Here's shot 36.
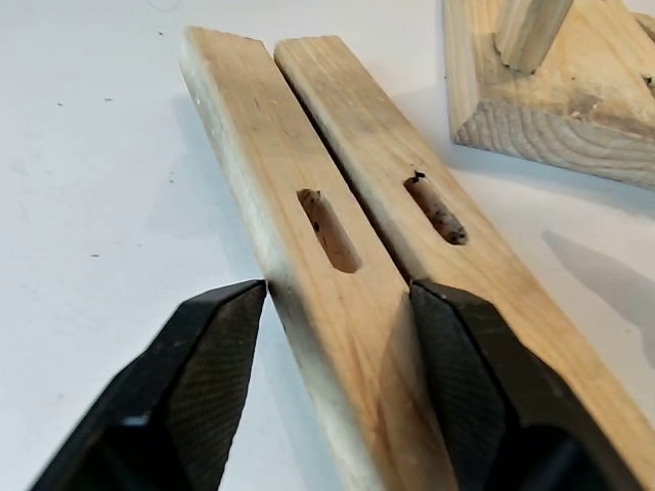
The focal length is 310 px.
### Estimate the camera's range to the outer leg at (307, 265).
~86 millimeters.

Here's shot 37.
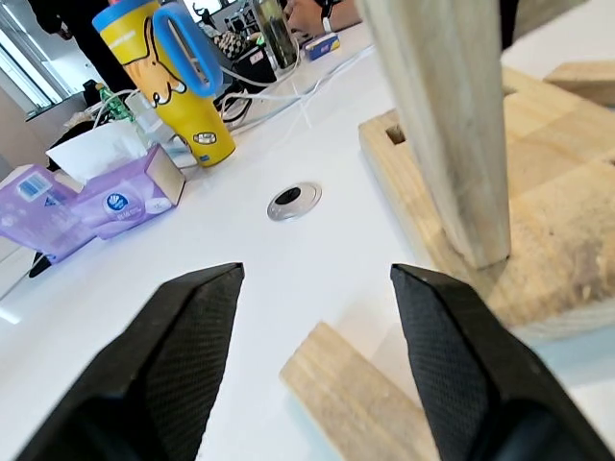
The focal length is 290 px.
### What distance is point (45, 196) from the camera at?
~394 millimeters.

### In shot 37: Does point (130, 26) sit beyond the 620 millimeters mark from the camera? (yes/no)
No.

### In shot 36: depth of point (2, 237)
~103 millimeters.

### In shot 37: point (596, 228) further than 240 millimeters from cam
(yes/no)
No.

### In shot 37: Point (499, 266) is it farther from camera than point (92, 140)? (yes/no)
No.

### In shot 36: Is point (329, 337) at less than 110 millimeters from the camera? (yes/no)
Yes.

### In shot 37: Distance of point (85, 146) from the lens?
~381 millimeters.

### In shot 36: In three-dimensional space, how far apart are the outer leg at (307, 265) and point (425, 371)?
~42 millimeters.

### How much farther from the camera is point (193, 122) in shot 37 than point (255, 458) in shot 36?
339 millimeters.

